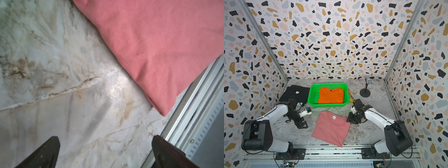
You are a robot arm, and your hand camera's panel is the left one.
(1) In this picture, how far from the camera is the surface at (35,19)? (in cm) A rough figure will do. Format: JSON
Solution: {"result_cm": 9}
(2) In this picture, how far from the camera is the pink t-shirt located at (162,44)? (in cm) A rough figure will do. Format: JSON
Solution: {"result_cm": 14}
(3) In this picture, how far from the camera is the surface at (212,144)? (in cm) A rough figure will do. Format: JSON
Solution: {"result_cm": 27}
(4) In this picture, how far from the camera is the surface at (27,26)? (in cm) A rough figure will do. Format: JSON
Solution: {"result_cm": 9}
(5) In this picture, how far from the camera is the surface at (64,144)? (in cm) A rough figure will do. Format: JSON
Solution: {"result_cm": 12}
